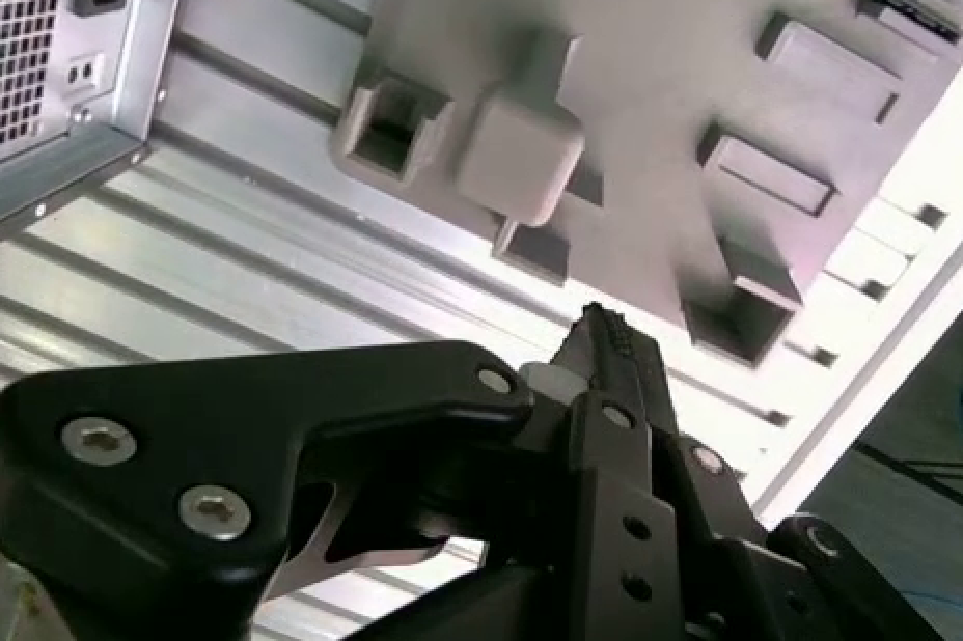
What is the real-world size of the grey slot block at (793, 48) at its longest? 0.059 metres
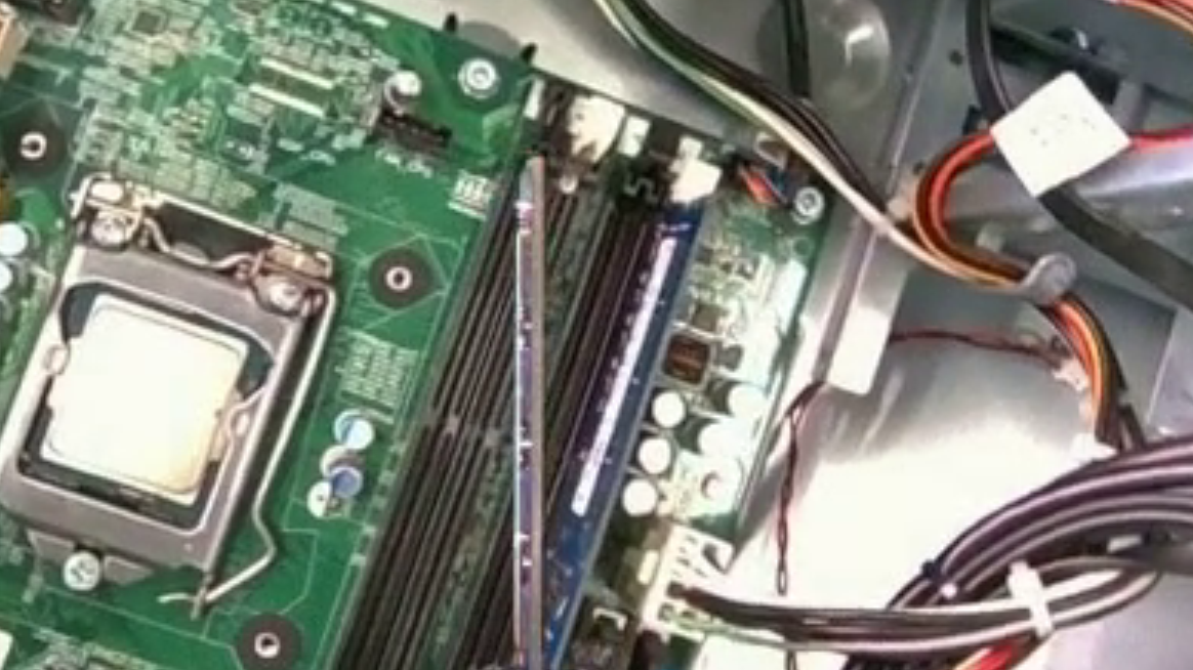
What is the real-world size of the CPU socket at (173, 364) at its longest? 0.071 metres
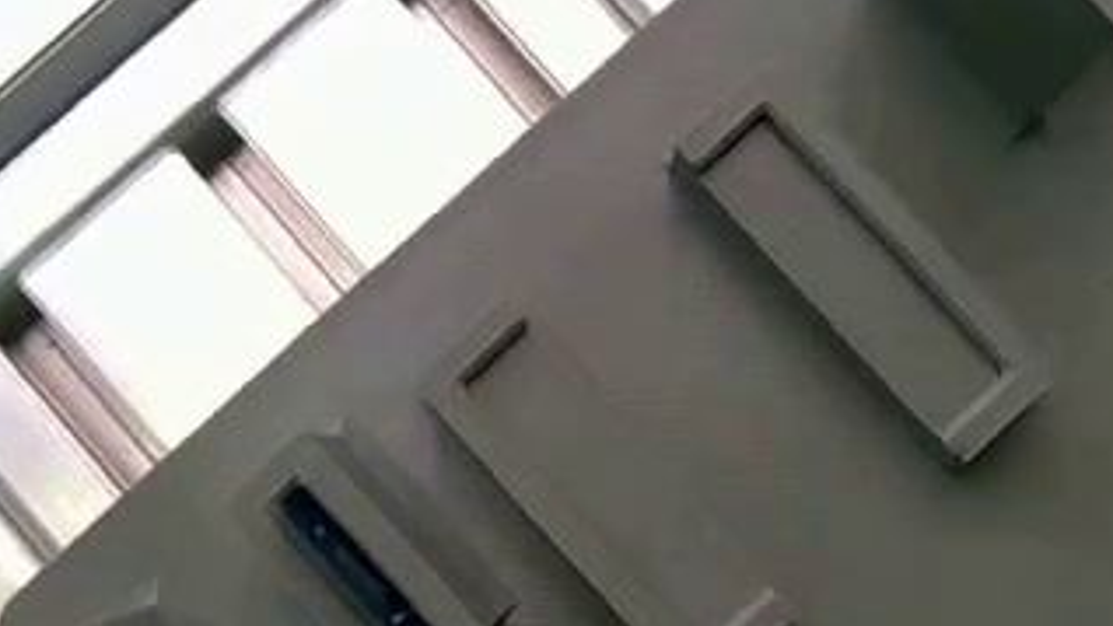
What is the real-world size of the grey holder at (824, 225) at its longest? 0.056 metres
